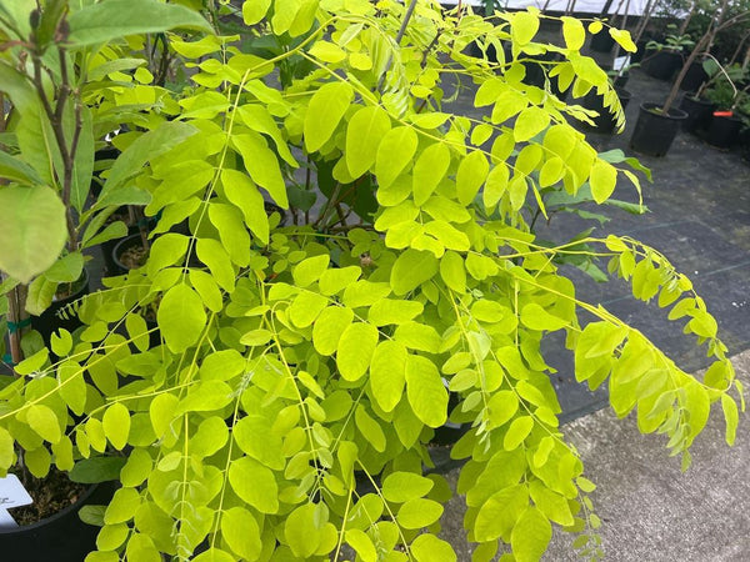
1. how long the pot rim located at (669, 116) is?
0.22 m
